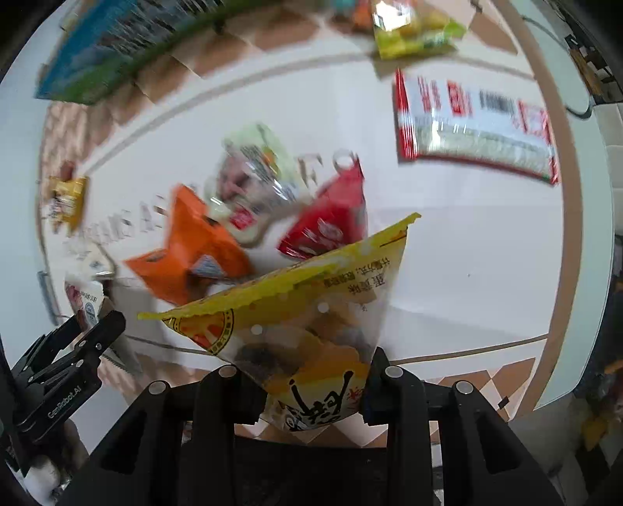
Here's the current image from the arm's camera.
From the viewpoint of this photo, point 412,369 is 7 inches away.
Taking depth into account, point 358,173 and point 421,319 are 4 inches apart.
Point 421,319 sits 6 inches from the camera.
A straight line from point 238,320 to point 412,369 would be 6 inches long.
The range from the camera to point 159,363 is 10 inches.
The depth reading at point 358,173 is 6 inches.
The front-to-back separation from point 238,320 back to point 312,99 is 3 inches.
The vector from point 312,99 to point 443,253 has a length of 6 inches.
